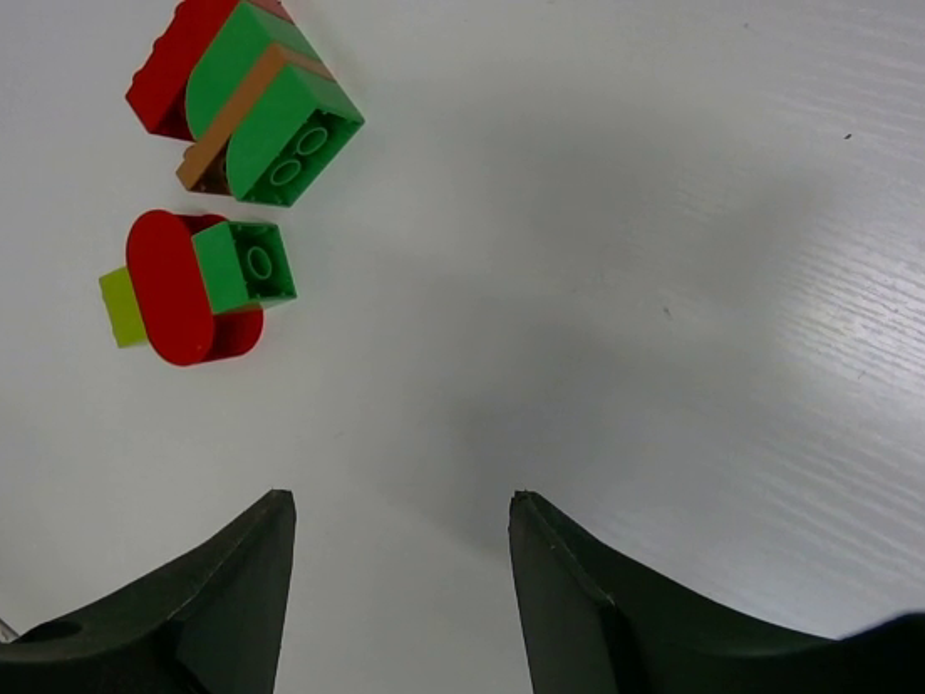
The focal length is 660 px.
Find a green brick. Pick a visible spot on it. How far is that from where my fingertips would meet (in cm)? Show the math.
Where the fingertips would meet: at (400, 506), depth ≈ 14.9 cm
Green brick: at (245, 272), depth ≈ 25.5 cm
Ahead = object depth - fingertip depth = 25.5 - 14.9 = 10.6 cm
Right of the fingertips ≈ -6.2 cm
Down from the fingertips ≈ -7.5 cm
Total distance = √(ahead² + right² + down²) = √(10.6² + (-6.2)² + (-7.5)²) = 14.4 cm
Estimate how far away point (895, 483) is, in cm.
19.1
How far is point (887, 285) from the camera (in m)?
0.183
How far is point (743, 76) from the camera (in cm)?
18.9
